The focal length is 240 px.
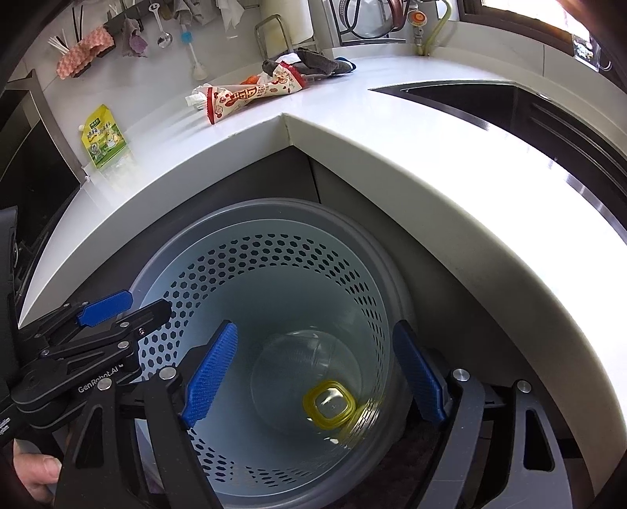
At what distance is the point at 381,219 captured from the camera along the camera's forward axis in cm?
17.3

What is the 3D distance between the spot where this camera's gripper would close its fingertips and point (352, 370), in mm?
233

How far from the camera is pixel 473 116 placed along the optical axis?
13.3 centimetres

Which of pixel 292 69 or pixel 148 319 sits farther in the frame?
pixel 292 69

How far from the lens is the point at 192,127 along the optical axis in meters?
0.258

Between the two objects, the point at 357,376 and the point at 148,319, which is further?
the point at 357,376

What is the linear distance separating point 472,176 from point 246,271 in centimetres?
25.8

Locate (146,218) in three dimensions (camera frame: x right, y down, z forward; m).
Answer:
(-0.164, -0.048, 0.190)

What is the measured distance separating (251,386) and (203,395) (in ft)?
1.053

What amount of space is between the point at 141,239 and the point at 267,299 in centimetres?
18.4

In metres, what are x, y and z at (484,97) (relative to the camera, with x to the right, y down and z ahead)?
(0.265, -0.266, 0.233)

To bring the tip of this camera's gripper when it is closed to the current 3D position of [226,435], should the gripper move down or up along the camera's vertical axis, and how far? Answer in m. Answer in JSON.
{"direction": "down", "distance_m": 0.165}

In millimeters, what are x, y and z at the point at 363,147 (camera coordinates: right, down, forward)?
(27, -66, 120)

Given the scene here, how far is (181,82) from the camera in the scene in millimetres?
463

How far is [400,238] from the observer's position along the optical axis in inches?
6.27

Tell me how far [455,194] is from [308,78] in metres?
0.271

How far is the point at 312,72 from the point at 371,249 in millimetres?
238

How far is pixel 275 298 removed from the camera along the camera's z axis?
32.5 cm

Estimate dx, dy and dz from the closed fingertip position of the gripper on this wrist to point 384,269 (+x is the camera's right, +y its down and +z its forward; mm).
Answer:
(43, -35, 22)

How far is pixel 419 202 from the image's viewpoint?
0.333 ft

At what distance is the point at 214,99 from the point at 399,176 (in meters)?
0.237

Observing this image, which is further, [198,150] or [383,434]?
[198,150]

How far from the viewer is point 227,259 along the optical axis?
267 mm

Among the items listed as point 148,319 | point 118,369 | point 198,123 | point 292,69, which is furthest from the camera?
point 198,123

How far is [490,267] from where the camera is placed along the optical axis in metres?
0.077

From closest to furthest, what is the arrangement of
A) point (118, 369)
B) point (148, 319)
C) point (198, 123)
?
point (118, 369) → point (148, 319) → point (198, 123)

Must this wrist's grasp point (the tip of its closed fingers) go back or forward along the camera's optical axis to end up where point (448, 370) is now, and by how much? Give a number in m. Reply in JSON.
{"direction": "back", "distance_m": 0.053}
